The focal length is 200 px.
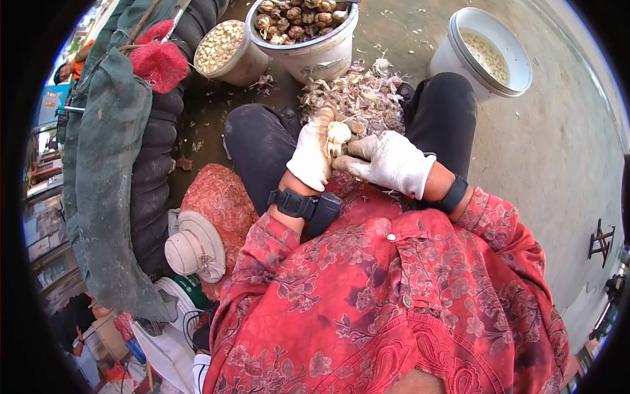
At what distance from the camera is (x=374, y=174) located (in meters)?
0.267

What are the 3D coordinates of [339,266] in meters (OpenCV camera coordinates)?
(0.009, 0.068, 0.201)

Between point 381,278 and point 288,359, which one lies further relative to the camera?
point 381,278

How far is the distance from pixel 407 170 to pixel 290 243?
194mm

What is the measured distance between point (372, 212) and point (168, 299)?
94.4 centimetres

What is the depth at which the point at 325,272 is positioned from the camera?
0.203m

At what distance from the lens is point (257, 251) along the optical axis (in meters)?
0.277

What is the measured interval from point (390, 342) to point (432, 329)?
1.58 inches

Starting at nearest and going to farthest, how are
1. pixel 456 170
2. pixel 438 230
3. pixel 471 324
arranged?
pixel 471 324 → pixel 438 230 → pixel 456 170

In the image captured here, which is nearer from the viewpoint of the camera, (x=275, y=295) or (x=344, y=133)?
(x=275, y=295)

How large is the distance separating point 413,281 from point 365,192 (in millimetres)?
201

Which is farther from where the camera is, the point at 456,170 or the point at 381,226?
the point at 456,170

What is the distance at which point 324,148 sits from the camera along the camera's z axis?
27.9cm

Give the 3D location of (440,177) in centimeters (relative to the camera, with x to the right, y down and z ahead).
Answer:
(14.5, -3.0, 23.9)

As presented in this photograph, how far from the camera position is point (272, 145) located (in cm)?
36.1

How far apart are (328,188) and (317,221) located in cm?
10.5

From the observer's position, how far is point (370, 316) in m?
0.160

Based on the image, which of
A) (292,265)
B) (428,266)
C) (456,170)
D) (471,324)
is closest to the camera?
(471,324)

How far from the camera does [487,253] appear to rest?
0.204 m

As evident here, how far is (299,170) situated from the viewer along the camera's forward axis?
27.4 cm

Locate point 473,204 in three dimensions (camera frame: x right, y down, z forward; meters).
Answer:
(0.190, 0.006, 0.221)

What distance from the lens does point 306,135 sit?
0.274m

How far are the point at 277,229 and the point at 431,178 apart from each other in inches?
8.85
